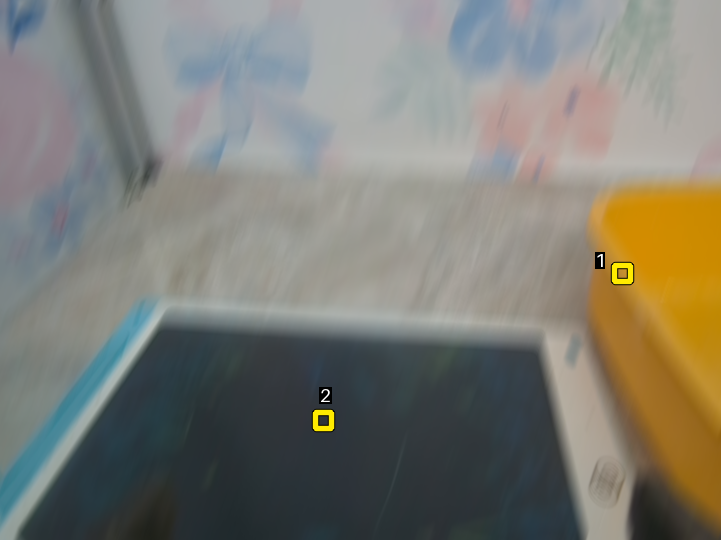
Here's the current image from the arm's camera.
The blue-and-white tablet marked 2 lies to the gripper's left.
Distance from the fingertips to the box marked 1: 6.7 inches.
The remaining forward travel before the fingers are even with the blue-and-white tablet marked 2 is 4.2 inches.
